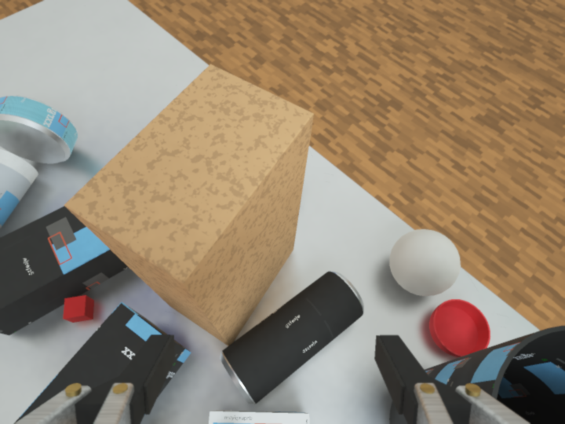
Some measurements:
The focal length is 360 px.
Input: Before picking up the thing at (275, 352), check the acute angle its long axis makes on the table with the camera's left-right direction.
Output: 37 degrees
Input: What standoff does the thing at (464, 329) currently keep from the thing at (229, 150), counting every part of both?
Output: 15.6 centimetres
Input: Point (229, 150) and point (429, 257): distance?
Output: 22.8 centimetres
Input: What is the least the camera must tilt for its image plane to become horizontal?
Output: 28 degrees
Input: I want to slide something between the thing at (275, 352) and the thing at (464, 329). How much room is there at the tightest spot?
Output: 7.1 centimetres
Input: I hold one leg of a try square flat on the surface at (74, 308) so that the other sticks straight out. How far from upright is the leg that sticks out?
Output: 0 degrees
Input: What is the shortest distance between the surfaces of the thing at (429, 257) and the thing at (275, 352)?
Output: 4.6 centimetres
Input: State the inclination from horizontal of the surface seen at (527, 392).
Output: 88 degrees
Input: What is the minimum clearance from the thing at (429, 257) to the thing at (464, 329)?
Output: 1.0 centimetres
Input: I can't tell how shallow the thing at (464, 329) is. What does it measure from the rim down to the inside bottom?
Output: 1.6 centimetres
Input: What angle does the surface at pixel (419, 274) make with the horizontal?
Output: 50 degrees
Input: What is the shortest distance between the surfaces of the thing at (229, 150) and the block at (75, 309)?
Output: 7.6 centimetres
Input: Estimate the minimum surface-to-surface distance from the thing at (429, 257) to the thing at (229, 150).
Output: 9.9 centimetres
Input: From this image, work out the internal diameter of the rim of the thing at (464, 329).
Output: 5.2 centimetres
